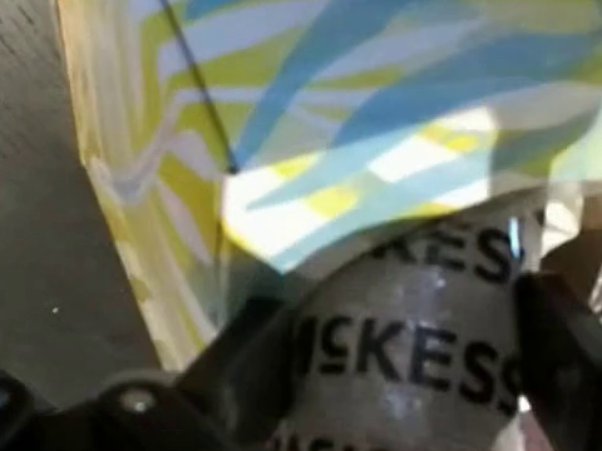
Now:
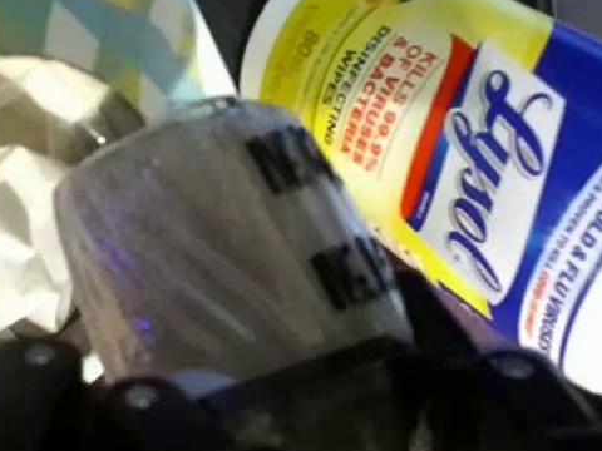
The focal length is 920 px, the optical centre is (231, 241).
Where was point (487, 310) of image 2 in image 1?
out of view
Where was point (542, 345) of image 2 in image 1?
out of view
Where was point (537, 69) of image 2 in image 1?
out of view
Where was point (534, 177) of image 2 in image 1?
out of view
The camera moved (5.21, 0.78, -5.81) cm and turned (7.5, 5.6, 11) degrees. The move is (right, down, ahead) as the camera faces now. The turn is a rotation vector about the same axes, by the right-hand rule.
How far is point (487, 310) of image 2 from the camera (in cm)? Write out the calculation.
Same point in image 1: out of view, so can't triangulate
Estimated depth ≈ 28.7 cm
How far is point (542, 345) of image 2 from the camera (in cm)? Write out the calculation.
Same point in image 1: out of view, so can't triangulate
Estimated depth ≈ 27.1 cm
